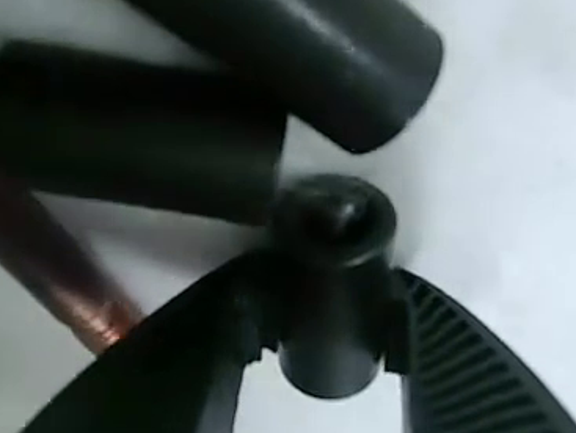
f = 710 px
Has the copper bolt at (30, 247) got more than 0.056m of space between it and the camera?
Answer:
Yep
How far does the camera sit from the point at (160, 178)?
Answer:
Somewhere near 8.5cm.
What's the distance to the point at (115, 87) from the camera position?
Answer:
8.3cm.
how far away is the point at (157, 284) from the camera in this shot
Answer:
Looks like 12.0cm.
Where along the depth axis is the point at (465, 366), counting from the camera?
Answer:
9.8cm.
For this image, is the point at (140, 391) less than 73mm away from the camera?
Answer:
Nope
